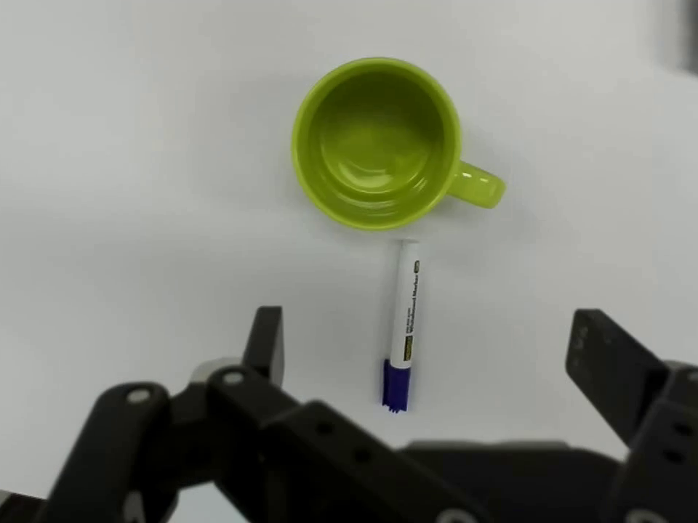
For this image, is the camera closer to the surface at (118,319) or not, when compared with the surface at (273,488)? Reply YES or NO. Answer: NO.
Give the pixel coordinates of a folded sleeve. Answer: This image doesn't seem to have a folded sleeve in it.
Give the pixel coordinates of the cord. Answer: I can't tell, because I don't see any cord.
How far away does the purple-blue cap at (398,386) sit from the point where this was shot, in mm? Answer: 388 mm.
Locate a mug and estimate the distance from the camera (mm). Answer: (376,144), 339 mm
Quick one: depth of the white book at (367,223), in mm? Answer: I can't tell, because I don't see any white book.
